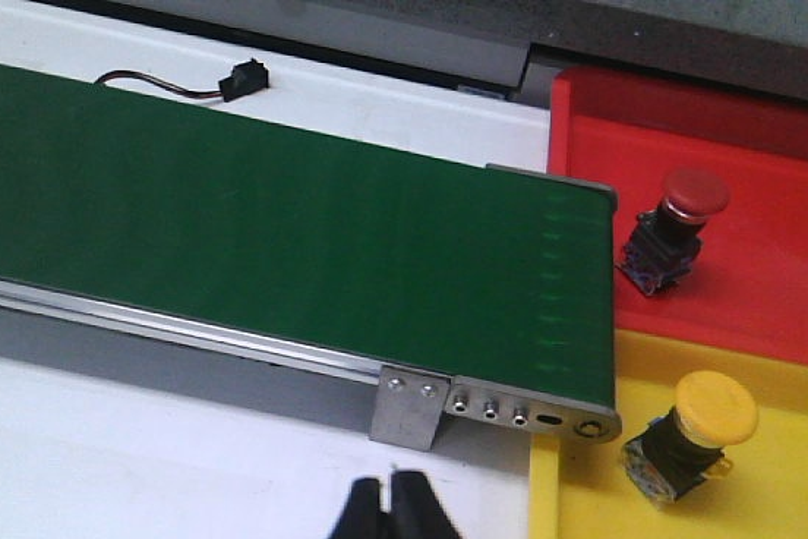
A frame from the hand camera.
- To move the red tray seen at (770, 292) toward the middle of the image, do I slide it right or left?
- left
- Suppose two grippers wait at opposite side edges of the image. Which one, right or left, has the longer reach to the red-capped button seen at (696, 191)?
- left
